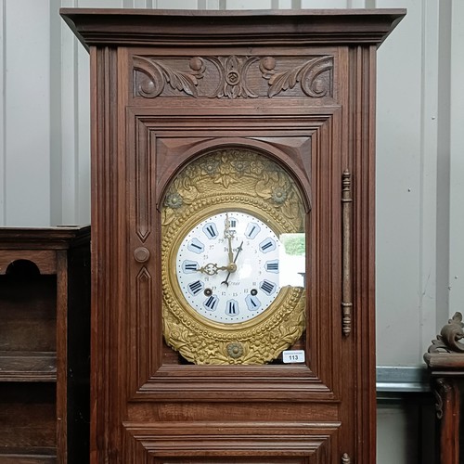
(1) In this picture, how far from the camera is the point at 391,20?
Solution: Roughly 66.0 inches.
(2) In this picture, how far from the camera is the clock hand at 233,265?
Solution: Roughly 69.1 inches.
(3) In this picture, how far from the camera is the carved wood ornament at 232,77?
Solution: Roughly 67.4 inches.
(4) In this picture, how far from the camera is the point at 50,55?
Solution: Roughly 84.8 inches.
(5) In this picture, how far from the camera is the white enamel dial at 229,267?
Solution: Roughly 69.1 inches.
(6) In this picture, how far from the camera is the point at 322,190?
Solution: Roughly 67.4 inches.
